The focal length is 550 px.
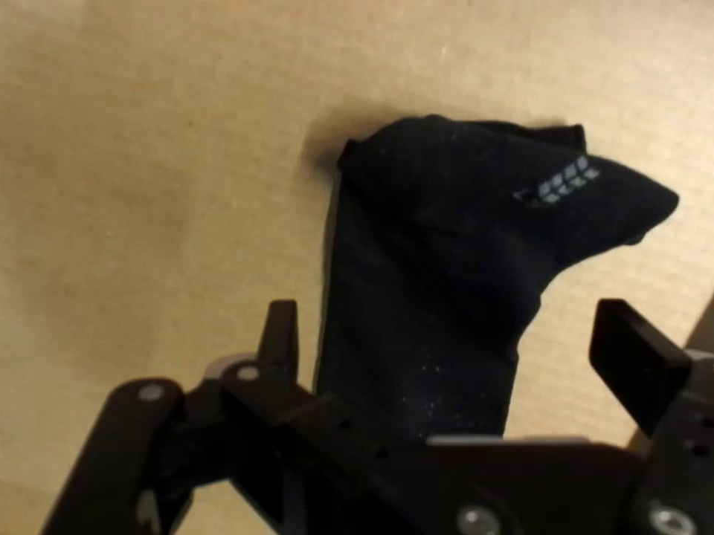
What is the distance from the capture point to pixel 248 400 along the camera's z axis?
4.16 inches

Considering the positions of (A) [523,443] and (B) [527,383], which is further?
(B) [527,383]

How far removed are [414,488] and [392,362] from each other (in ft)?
0.467

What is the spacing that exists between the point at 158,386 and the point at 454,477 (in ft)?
0.200

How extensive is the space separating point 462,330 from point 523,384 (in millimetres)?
41

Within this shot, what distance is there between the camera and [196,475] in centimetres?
11.3

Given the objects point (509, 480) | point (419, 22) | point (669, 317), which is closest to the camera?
point (509, 480)

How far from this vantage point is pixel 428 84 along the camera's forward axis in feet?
0.634

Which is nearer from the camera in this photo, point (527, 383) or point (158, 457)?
point (158, 457)

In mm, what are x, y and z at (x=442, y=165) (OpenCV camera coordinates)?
(30, -36, 191)

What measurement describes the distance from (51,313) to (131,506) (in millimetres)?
170

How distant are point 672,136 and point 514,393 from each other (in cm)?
11.6

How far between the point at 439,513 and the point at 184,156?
0.549 feet

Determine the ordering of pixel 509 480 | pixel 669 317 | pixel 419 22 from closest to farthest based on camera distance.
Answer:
pixel 509 480 → pixel 419 22 → pixel 669 317

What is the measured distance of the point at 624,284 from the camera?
217 mm

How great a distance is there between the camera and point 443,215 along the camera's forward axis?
0.195 meters

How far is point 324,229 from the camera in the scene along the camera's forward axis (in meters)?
0.210

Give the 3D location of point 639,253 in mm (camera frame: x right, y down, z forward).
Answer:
(109, -5, 212)

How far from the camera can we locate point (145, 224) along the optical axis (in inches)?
8.23

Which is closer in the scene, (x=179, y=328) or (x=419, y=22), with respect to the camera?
(x=419, y=22)

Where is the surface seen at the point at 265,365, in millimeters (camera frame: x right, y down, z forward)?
(-20, 21, 117)

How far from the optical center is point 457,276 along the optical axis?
0.203 m

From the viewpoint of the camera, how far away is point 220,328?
22.3 centimetres
